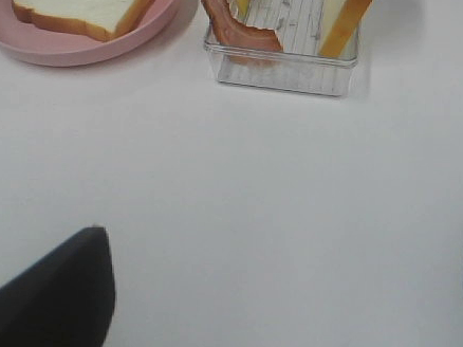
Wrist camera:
State whether the bacon appears left or right of the gripper.
left

Camera distance of the bacon?
Its depth is about 46.5 cm.

